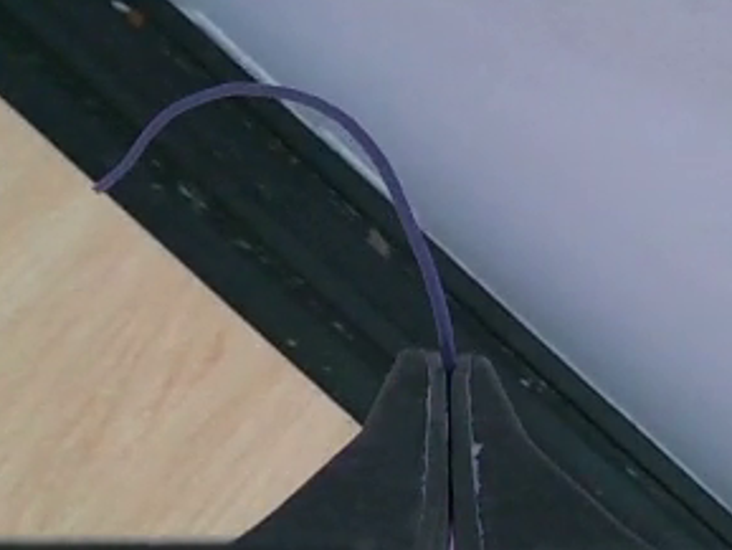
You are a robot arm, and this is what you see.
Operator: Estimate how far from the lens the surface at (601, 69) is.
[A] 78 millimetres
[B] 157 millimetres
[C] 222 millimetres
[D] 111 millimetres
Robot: [C]
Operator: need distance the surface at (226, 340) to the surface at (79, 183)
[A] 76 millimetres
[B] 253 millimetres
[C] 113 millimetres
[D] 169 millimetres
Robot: [A]
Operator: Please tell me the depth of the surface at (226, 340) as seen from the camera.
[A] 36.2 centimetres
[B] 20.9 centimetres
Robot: [A]
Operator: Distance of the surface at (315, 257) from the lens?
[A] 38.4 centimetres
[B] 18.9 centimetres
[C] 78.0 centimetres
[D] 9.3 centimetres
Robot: [A]
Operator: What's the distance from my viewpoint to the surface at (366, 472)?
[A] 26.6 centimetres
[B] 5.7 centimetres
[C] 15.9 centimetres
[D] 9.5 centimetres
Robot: [D]
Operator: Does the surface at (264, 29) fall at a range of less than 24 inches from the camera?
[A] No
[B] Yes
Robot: [B]
